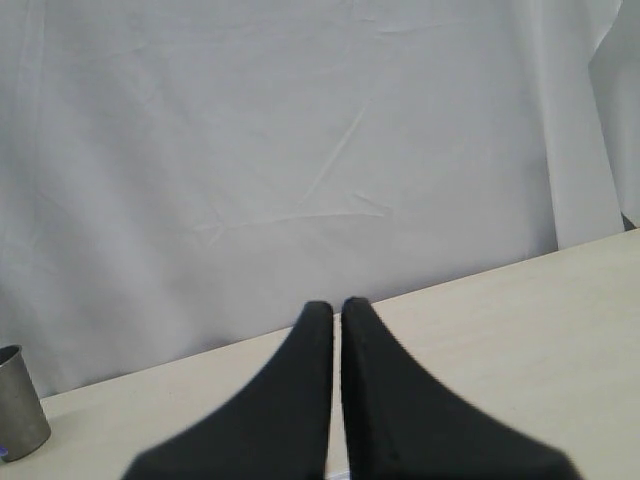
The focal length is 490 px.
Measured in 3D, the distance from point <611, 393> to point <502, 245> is 34.2 centimeters.
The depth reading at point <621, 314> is 52.8 centimeters.
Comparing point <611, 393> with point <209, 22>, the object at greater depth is point <209, 22>.
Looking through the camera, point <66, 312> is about 75.8 centimeters away.
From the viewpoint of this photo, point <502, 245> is 74.8 centimeters away.
